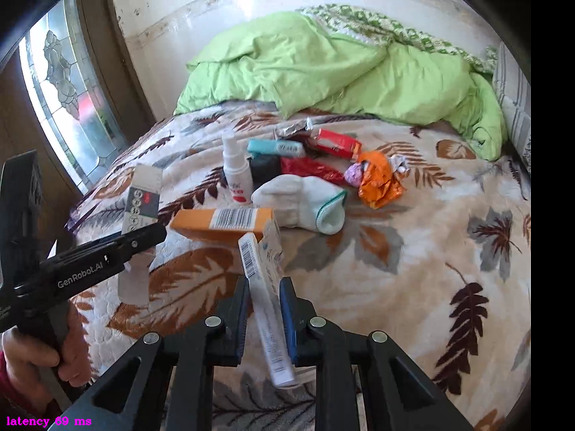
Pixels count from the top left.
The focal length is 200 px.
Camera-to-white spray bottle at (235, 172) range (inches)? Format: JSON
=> {"answer_in": 8.5}
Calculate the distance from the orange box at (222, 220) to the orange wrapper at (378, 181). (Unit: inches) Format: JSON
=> {"answer_in": 6.6}
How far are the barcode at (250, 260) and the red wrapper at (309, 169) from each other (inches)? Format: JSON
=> {"answer_in": 5.8}
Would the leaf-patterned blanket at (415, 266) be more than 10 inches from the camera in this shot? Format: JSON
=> {"answer": false}
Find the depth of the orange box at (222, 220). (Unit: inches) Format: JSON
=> {"answer_in": 7.1}
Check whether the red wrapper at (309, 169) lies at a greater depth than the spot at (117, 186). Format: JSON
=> {"answer": false}
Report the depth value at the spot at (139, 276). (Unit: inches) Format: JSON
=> {"answer_in": 6.3}
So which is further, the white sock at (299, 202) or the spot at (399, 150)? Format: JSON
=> {"answer": "spot at (399, 150)"}
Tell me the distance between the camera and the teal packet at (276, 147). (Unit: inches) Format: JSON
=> {"answer_in": 9.8}
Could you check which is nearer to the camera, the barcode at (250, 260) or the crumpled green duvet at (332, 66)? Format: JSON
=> {"answer": "barcode"}
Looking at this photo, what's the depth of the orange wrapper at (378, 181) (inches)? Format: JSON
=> {"answer_in": 7.5}
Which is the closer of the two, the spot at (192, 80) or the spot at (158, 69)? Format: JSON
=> {"answer": "spot at (192, 80)"}
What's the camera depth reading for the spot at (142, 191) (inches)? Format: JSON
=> {"answer_in": 6.9}
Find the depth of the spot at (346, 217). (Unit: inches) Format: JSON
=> {"answer_in": 8.4}
